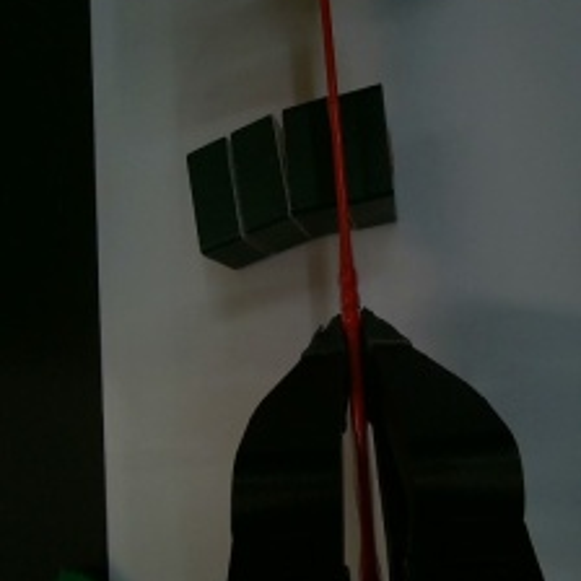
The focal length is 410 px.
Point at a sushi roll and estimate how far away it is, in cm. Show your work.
Location: (271, 190)
Endpoints: (238, 194), (283, 181)
Apparent size = √((283 - 238)² + (194 - 181)²) = 47 px
Real size ≈ 2.1 cm
Distance = focal length · real size / apparent size = 410 · 2.1 / 47 = 18.3 cm
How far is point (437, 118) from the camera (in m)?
0.201
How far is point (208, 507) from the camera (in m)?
0.209
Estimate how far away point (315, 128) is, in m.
0.172
